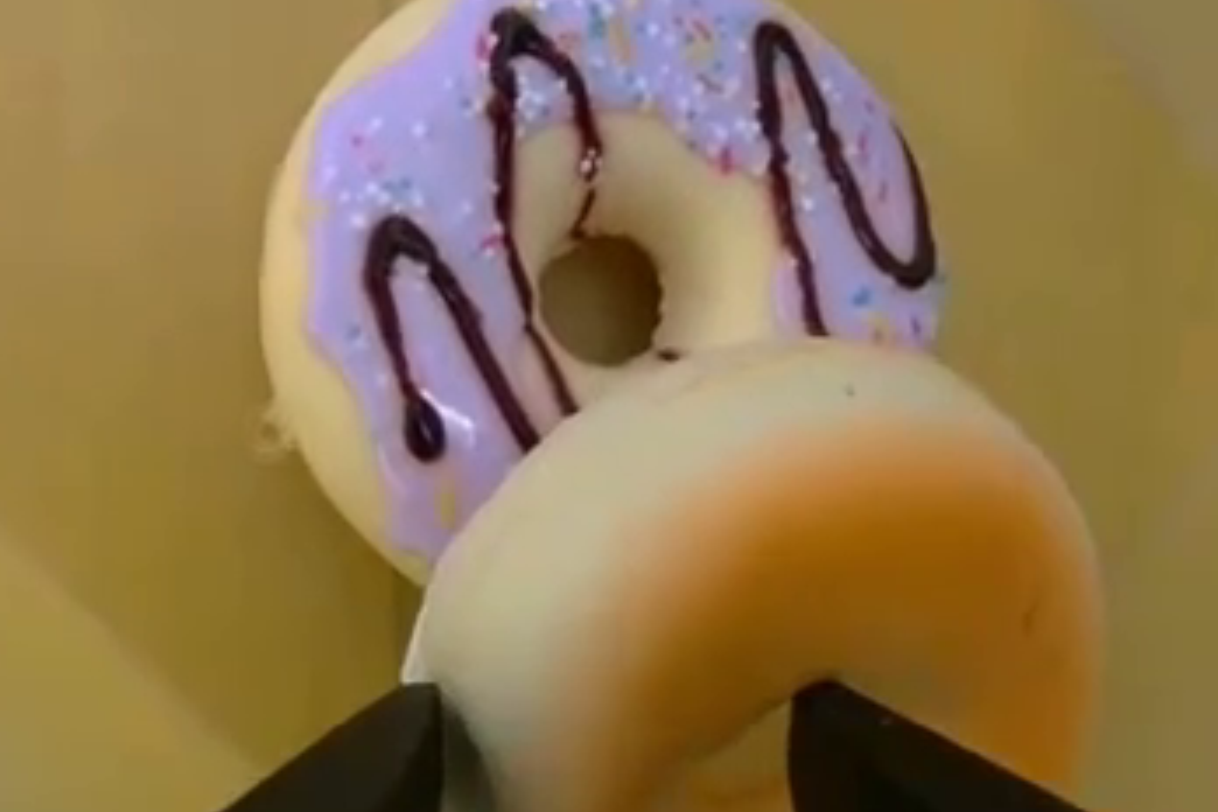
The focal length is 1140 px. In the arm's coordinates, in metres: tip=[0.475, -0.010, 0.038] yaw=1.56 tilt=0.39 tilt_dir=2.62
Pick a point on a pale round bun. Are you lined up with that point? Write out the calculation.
Pale round bun: at (792, 642)
Where the gripper would land: (625, 722)
Gap right in the picture ≈ 0.014 m
Gap up in the picture ≈ 0.008 m
Picture right, in the arm's axes = (cos(yaw), sin(yaw)) = (cos(1.56), sin(1.56)) = (0.011, 1.000)
Picture up, in the arm's axes = (-sin(yaw), cos(yaw)) = (-1.000, 0.011)
Move = gap right · picture right + gap up · picture up = 0.014 · (0.011, 1.000) + 0.008 · (-1.000, 0.011) = (-0.008, 0.014) m
Goal = tip + move = (0.475, -0.010) + (-0.008, 0.014) = (0.467, 0.004) m
Distance to move = √((-0.008)² + 0.014²) = 0.016 m
Lined up (within 0.02 m)? 0.016 < 0.02, so yes
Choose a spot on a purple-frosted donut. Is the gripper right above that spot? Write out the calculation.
Purple-frosted donut: at (600, 201)
Where the gripper would land: (625, 722)
Gap right in the picture ≈ 0.003 m
Gap up in the picture ≈ 0.055 m
Picture right, in the arm's axes = (cos(yaw), sin(yaw)) = (cos(1.56), sin(1.56)) = (0.011, 1.000)
Picture up, in the arm's axes = (-sin(yaw), cos(yaw)) = (-1.000, 0.011)
Move = gap right · picture right + gap up · picture up = 0.003 · (0.011, 1.000) + 0.055 · (-1.000, 0.011) = (-0.055, 0.004) m
Goal = tip + move = (0.475, -0.010) + (-0.055, 0.004) = (0.420, -0.006) m
Distance to move = √((-0.055)² + 0.004²) = 0.055 m
Lined up (within 0.02 m)? 0.055 ≥ 0.02, so no
